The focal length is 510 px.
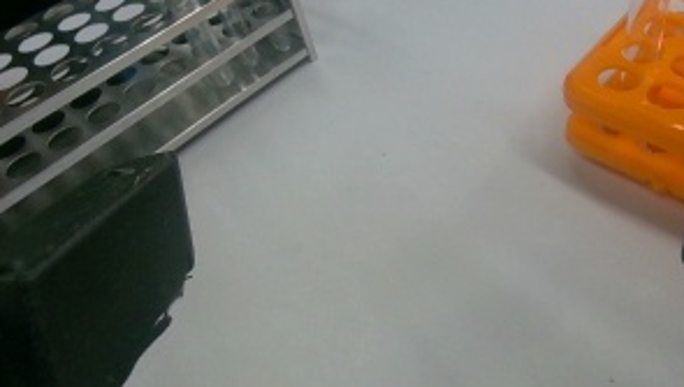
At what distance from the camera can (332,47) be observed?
0.362 m

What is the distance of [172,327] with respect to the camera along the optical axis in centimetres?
24.3

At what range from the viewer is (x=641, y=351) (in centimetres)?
18.0

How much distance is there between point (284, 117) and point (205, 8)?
77 mm

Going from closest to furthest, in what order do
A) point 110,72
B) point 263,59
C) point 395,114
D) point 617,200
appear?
point 617,200
point 110,72
point 395,114
point 263,59

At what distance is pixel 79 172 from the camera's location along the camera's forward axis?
29.7 centimetres

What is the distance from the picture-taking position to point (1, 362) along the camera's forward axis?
6.1 centimetres

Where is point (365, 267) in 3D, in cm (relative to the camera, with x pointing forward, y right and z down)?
(23.6, 1.1, 3.4)

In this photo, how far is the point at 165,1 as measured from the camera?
28.7 centimetres

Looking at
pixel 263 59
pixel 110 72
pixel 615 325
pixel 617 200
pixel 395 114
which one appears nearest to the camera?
pixel 615 325

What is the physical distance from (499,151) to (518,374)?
0.117m

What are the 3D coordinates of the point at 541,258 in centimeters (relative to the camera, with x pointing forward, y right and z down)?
(21.5, 8.8, 2.9)

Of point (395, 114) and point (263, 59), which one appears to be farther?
point (263, 59)

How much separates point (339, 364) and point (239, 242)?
0.288 ft

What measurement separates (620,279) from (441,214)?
0.084 meters

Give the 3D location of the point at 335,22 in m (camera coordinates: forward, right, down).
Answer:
(0.382, -0.005, -0.131)

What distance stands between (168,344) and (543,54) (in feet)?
0.866

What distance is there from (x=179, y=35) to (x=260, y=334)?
0.605 ft

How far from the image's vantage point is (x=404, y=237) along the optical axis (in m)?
0.241

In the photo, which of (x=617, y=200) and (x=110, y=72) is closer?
(x=617, y=200)

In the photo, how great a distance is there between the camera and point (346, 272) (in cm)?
23.7

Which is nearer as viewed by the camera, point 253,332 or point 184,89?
point 253,332

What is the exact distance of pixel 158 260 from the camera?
7.9cm
